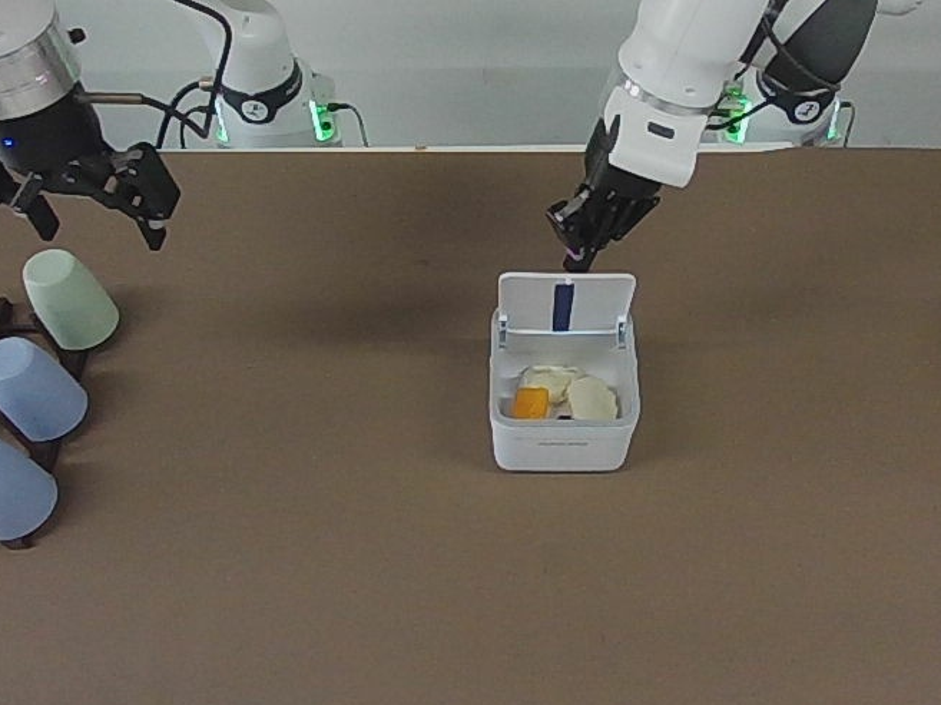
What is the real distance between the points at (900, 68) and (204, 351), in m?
1.61
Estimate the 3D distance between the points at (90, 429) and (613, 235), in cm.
62.2
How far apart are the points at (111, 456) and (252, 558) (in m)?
0.21
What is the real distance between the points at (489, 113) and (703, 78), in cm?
139.2
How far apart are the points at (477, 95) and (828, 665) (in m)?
1.45
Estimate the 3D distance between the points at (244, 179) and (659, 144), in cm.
73.8
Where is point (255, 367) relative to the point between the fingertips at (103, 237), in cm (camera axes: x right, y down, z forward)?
3.4, 12.5, 28.8
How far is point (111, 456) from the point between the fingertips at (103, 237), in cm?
32.2
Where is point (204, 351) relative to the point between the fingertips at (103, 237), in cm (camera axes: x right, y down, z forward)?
-3.2, 10.7, 30.3
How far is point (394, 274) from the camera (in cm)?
111.2
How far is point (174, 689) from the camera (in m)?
0.82
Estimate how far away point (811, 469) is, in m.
0.97
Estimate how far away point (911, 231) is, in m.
1.17
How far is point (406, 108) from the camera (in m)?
1.98
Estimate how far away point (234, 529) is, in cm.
91.1
